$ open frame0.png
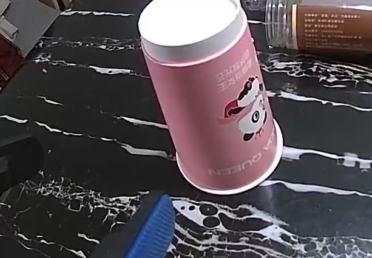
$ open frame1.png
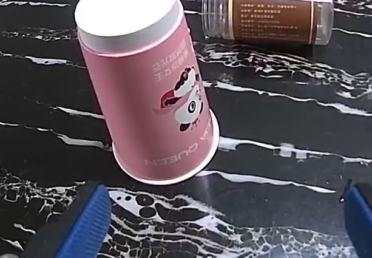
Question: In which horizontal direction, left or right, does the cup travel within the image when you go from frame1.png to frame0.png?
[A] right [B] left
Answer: A

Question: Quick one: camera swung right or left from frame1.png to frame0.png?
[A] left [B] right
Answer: A

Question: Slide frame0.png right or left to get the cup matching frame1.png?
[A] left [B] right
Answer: A

